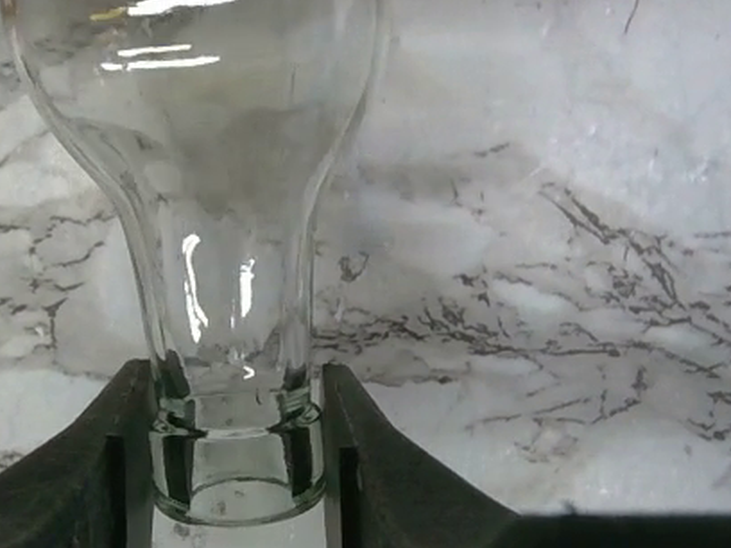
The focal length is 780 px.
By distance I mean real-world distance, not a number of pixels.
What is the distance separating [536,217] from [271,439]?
0.10 meters

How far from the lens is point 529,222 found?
7.80 inches

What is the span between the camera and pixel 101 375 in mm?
212

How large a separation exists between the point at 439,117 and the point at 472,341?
0.06 m

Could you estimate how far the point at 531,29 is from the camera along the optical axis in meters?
0.19

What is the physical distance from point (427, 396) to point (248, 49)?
11.0cm

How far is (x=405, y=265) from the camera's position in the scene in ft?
0.66

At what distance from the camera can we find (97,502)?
8.8cm

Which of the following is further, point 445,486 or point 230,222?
point 230,222

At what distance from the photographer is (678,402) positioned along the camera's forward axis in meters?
0.20

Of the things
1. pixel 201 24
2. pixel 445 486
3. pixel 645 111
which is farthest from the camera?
pixel 645 111

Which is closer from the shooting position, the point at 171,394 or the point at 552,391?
the point at 171,394

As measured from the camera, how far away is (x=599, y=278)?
0.20 meters

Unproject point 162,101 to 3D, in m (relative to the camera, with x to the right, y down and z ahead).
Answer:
(-0.033, -0.028, 0.125)

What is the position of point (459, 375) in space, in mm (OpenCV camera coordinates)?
(24, 26, 203)

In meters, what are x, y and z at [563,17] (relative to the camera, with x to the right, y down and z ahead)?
(0.047, -0.062, 0.193)

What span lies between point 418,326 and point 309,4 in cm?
9.8

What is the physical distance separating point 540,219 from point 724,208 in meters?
0.04

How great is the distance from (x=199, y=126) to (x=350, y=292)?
0.09 m

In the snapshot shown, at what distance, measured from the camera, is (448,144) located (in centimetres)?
19.8

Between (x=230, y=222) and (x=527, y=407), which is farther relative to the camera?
(x=527, y=407)

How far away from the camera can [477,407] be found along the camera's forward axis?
0.667 feet

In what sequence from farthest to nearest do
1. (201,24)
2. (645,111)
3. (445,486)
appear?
(645,111) → (201,24) → (445,486)
